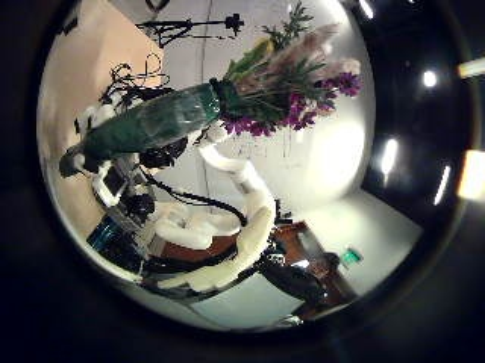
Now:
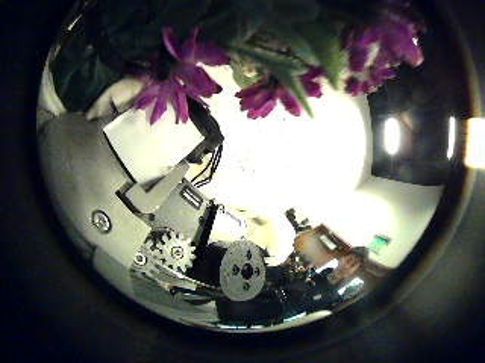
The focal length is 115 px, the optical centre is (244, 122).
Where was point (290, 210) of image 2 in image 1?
[277, 200]
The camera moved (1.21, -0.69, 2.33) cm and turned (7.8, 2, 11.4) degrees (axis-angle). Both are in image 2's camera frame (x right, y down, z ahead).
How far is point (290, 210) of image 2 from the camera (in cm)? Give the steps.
Same point in image 1: (277, 200)
Lens distortion: too large to triangulate
Depth by eye ≈ 98.5 cm
